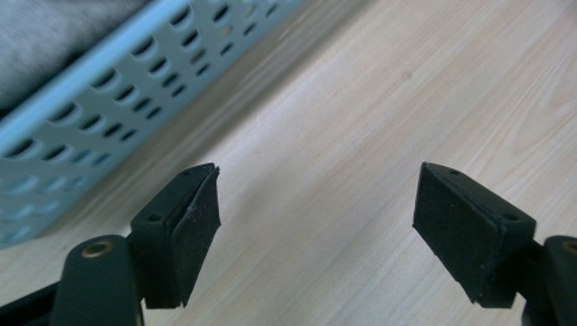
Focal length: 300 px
Looking through the camera, pixel (15, 251) is about 14cm away.
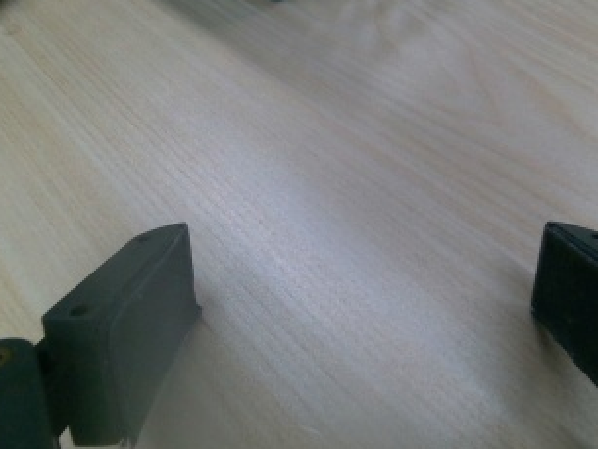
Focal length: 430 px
Looking through the camera, pixel (561, 28) is about 14cm away.
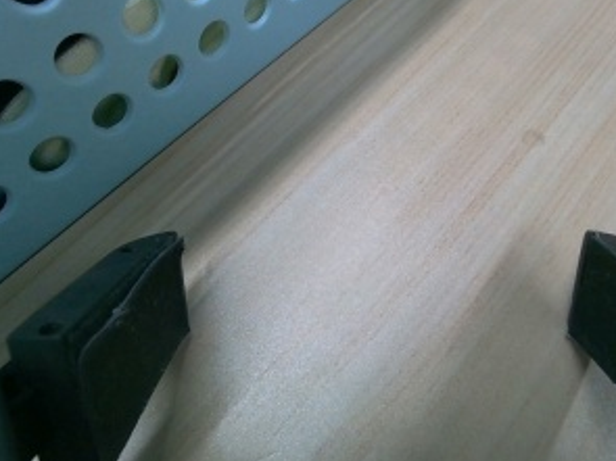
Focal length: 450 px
Looking through the camera, pixel (151, 26) is about 10cm away.
